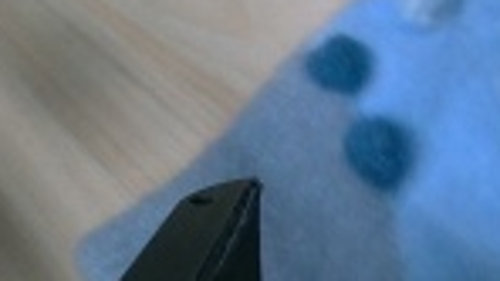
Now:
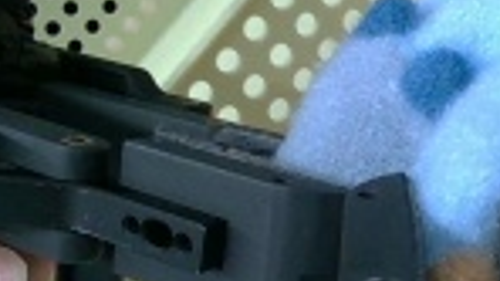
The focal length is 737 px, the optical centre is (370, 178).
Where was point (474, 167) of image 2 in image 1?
moved
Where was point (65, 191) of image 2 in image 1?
moved
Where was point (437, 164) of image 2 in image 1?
moved
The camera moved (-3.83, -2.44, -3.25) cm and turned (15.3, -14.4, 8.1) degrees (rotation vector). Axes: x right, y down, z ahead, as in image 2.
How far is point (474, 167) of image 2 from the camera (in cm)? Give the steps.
In image 1: it moved, so can't triangulate
Depth ≈ 9.3 cm
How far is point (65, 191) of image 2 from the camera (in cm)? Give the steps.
In image 1: it moved, so can't triangulate
Depth ≈ 12.0 cm
